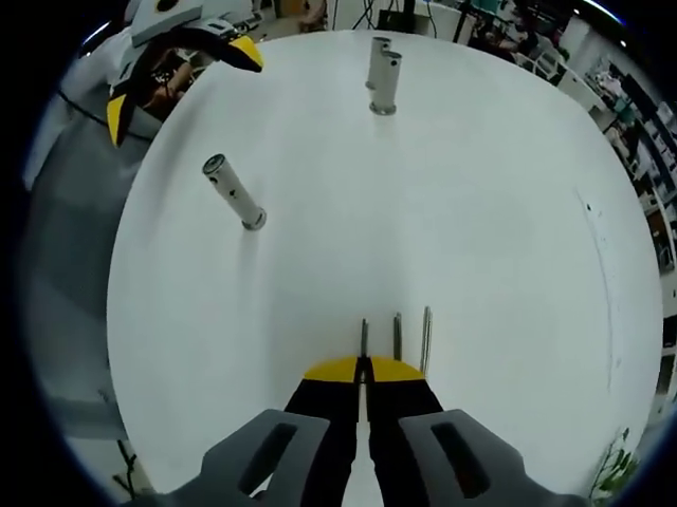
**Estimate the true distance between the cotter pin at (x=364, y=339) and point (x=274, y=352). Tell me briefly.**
2.2 inches

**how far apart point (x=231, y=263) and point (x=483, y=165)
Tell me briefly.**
Estimated: 8.8 inches.

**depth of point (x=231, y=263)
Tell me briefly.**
Estimated at 5.5 inches.

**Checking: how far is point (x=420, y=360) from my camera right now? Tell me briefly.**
4.8 inches.

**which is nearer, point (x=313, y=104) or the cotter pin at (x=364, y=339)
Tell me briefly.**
the cotter pin at (x=364, y=339)

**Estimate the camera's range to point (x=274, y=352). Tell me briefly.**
The camera is 4.8 inches from point (x=274, y=352).

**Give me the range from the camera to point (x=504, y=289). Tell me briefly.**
Approximately 5.3 inches.

